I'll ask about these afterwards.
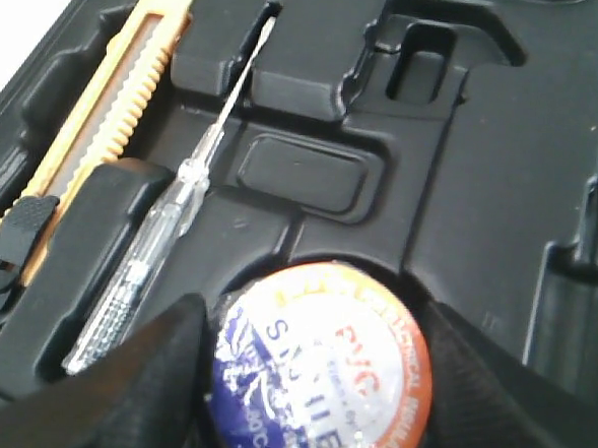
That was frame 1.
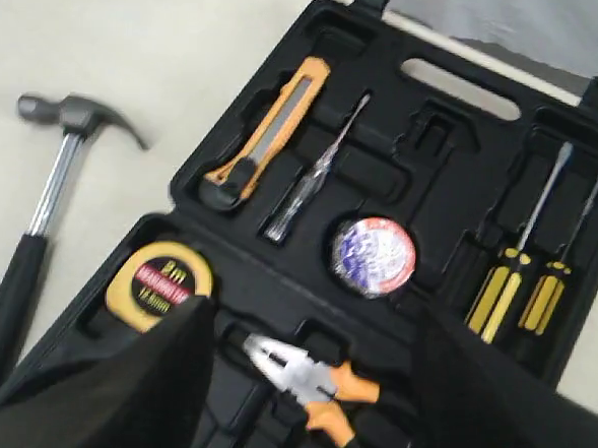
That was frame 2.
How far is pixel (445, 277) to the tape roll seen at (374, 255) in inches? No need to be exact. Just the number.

2

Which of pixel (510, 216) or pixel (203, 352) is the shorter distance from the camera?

pixel (203, 352)

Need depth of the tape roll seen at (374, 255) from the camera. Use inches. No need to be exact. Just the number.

12

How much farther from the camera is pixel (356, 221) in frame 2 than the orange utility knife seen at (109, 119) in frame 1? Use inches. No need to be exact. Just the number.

6

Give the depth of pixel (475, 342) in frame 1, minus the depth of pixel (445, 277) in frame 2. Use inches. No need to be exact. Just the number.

-9

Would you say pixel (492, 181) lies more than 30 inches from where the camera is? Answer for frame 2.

Nope

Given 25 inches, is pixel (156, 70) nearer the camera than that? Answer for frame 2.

Yep

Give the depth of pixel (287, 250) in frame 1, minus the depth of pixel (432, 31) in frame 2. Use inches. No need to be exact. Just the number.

-10

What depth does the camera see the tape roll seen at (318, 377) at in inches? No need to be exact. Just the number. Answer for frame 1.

4

